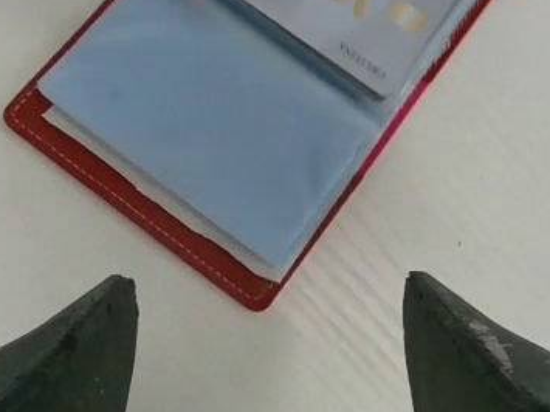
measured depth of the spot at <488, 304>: 9.0 in.
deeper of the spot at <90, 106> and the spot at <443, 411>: The spot at <90, 106>.
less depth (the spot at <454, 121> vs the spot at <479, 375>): The spot at <479, 375>.
